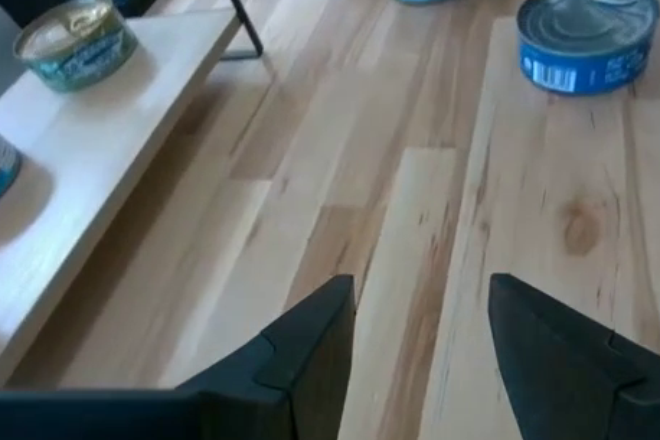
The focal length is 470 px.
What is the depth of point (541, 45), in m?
0.292
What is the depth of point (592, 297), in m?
0.220
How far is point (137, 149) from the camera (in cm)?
30.6
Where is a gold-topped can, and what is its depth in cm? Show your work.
Pixel: (75, 45)
Edges: (35, 71), (120, 15)
Size in the image = √((120 - 35)² + (71 - 15)²) = 102 px
True size ≈ 7.9 cm
Depth = focal length · true size / size in the image = 470 · 7.9 / 102 = 36.4 cm
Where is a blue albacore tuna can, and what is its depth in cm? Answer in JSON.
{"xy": [588, 18], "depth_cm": 29.6}
